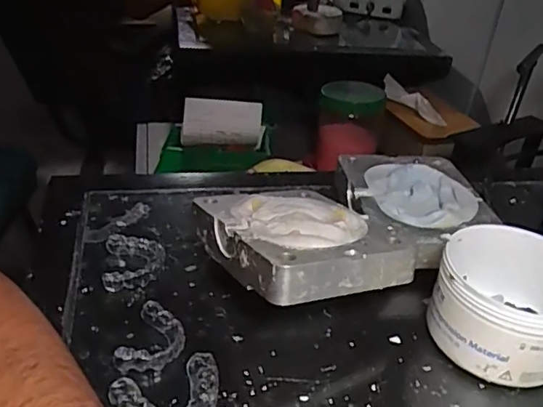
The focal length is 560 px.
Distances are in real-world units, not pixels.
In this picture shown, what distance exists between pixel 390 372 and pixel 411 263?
0.07m

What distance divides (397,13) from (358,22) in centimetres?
10.2

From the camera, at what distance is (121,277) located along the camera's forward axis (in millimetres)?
388

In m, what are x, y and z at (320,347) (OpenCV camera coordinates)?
(0.032, 0.093, 0.359)

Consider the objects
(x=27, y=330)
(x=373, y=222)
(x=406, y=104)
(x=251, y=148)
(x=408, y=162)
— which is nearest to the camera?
(x=27, y=330)

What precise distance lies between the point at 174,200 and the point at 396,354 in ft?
0.76

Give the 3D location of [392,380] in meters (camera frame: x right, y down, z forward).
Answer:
(0.074, 0.108, 0.340)

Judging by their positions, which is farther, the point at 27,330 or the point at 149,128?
the point at 149,128

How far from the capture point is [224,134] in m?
0.78

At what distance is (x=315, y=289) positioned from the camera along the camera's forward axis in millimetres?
327

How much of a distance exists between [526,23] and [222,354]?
850 mm

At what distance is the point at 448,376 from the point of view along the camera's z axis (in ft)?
1.14

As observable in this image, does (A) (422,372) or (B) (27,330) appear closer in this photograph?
(B) (27,330)

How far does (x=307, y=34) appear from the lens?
110.7 cm

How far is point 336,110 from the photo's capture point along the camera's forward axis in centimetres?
83.2

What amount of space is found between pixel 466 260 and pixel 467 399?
3.79 inches

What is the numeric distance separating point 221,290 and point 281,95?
823 millimetres

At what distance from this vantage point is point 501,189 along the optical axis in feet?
1.85

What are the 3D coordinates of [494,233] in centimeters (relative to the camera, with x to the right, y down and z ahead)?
(15.3, 2.1, 38.2)

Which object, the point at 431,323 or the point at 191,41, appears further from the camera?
the point at 191,41

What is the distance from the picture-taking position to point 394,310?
430 mm

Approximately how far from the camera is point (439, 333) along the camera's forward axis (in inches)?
14.11

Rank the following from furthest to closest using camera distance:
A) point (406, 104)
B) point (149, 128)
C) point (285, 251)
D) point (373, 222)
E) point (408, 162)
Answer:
point (149, 128) > point (406, 104) > point (408, 162) > point (373, 222) > point (285, 251)
